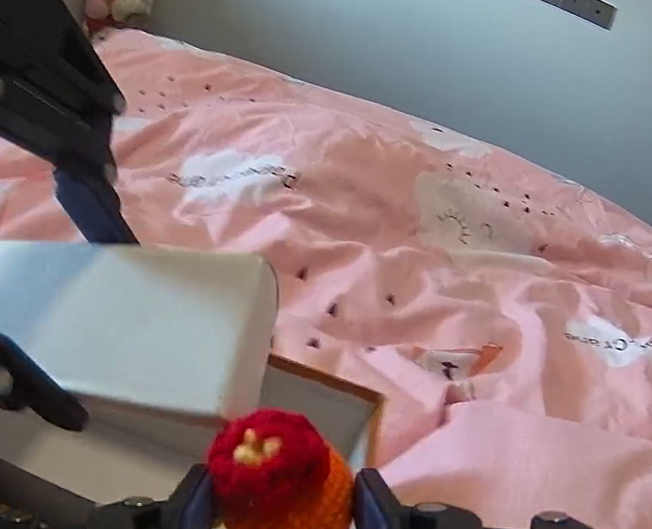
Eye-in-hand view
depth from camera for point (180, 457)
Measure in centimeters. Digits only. 36.1
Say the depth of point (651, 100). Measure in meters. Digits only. 1.585
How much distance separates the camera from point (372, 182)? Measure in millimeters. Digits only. 714
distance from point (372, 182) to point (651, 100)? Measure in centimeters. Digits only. 143.0
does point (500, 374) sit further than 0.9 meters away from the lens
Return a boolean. False
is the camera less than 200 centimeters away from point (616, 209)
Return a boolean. True
